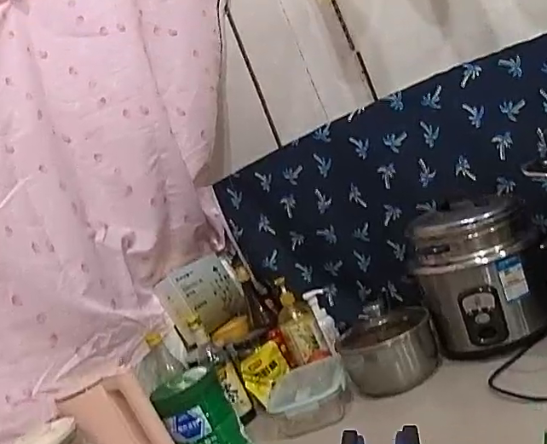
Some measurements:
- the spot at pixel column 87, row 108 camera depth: 112.0 centimetres.
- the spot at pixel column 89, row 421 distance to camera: 72.6 centimetres.
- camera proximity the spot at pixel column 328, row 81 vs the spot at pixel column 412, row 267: The spot at pixel column 412, row 267.
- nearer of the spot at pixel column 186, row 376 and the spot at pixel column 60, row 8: The spot at pixel column 186, row 376.
